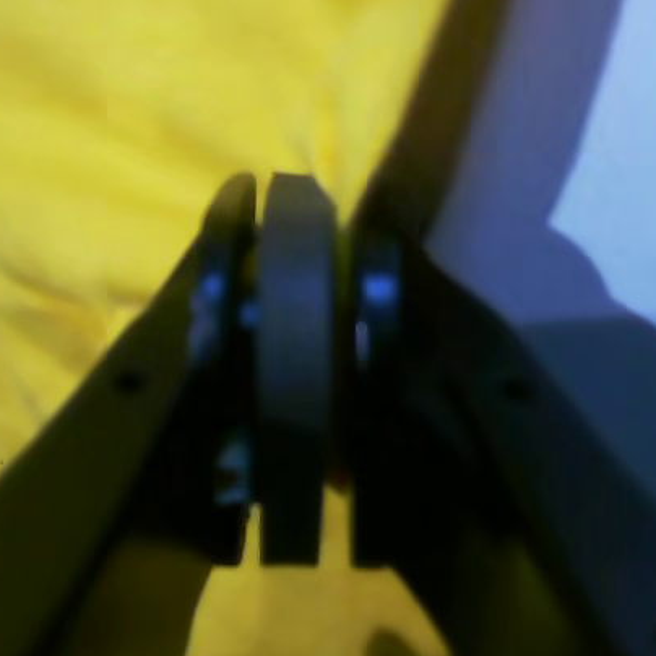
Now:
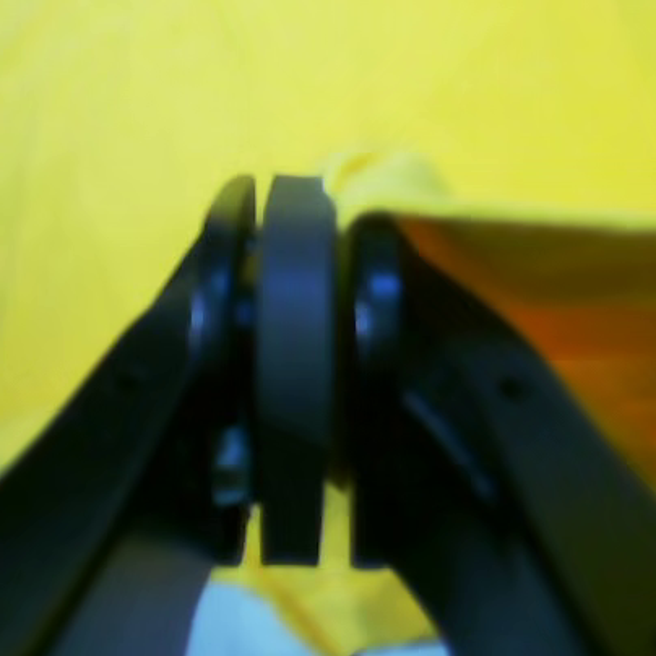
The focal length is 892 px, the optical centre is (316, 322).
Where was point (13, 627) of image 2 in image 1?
on the gripper
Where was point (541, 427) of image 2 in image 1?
on the gripper
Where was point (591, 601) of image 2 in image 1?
on the gripper
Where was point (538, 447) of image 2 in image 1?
on the gripper
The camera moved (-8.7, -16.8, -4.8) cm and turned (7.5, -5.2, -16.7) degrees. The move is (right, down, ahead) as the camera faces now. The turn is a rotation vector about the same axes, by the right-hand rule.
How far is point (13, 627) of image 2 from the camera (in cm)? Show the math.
In image 1: it moves with the camera, so can't triangulate
Estimated depth ≈ 5.9 cm
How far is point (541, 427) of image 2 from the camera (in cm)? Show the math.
In image 1: it moves with the camera, so can't triangulate
Estimated depth ≈ 7.9 cm
